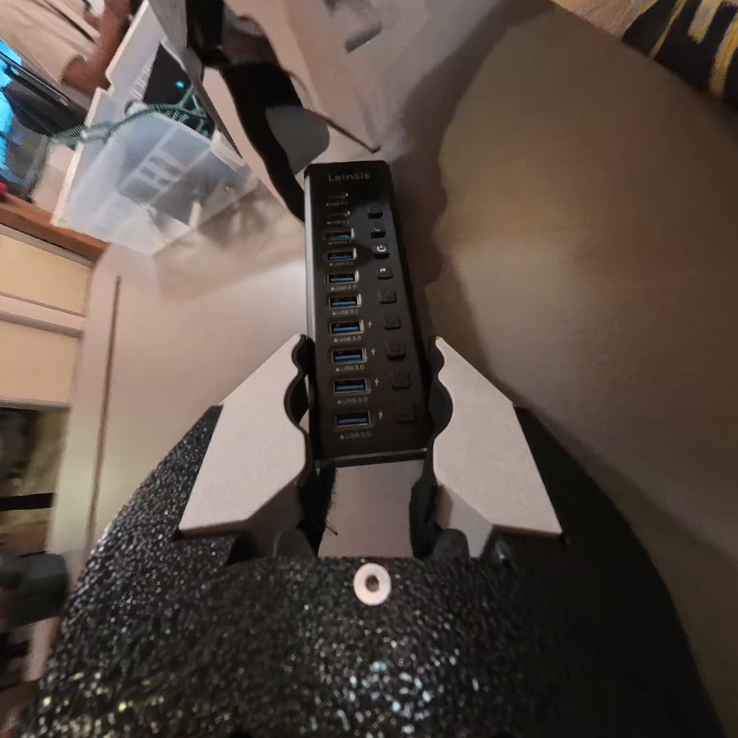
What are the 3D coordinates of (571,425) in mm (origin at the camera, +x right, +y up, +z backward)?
(75, -21, -115)

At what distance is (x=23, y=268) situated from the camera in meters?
3.543

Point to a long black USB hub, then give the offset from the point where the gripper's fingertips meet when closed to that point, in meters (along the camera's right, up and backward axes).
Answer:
(359,303), offset (-0.004, 0.014, 0.012)

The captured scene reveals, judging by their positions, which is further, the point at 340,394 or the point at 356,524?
the point at 356,524

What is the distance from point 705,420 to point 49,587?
0.578 m

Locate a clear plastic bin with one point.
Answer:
[160, 175]

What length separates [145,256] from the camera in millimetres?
480

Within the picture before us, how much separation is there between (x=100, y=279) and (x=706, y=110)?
2.801 feet

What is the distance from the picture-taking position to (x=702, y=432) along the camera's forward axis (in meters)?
0.095

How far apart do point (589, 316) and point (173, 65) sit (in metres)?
0.516

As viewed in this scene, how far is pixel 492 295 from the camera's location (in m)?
0.144

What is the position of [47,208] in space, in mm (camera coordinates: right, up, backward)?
(-3457, 1727, -3325)

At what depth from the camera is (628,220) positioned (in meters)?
0.119

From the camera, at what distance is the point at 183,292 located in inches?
14.13

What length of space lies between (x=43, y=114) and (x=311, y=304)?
218.6 cm

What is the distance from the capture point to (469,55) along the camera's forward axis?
185 mm

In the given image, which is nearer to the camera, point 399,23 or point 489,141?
point 489,141

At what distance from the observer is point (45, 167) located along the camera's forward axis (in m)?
3.067
